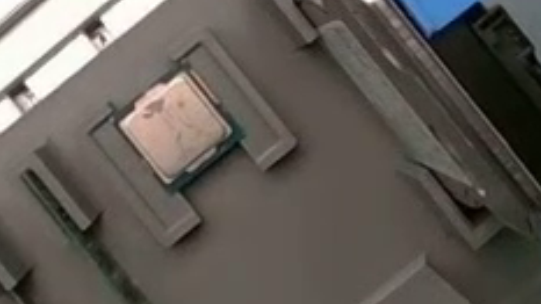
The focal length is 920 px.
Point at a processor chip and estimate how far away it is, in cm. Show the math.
Location: (175, 124)
Opposite edges: (147, 90), (205, 163)
Span in the image = √((205 - 147)² + (163 - 90)²) = 93 px
True span ≈ 3.5 cm
Depth = focal length × true span / span in the image = 920 × 3.5 / 93 = 34.6 cm
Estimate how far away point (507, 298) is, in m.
0.360
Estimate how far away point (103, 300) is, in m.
0.359
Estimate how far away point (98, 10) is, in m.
0.367
